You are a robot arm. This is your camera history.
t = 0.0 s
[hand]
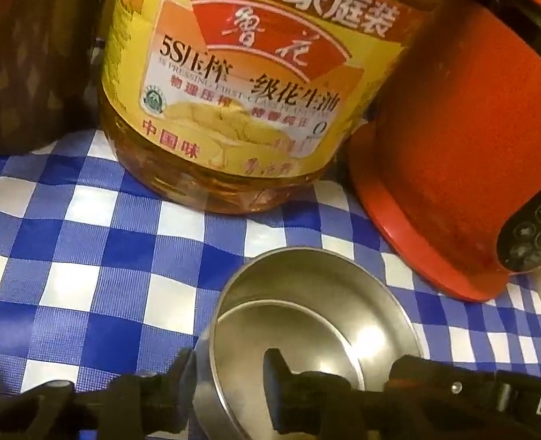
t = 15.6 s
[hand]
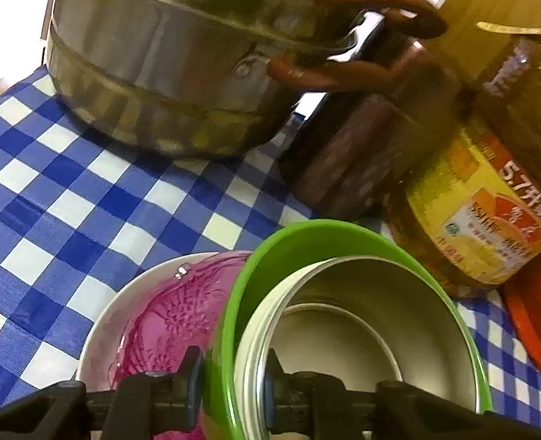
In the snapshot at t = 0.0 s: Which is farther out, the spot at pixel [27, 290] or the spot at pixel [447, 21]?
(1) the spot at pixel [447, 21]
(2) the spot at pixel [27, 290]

(1)

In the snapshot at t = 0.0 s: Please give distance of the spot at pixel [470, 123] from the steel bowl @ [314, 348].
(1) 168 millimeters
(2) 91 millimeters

(1)

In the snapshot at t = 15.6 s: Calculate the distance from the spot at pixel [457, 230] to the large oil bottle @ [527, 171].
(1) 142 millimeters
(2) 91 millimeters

(2)

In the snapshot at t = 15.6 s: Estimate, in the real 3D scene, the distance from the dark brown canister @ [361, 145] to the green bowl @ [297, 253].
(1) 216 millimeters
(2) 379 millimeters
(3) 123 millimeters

(1)

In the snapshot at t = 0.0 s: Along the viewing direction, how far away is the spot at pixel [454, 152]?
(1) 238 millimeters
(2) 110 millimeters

(1)

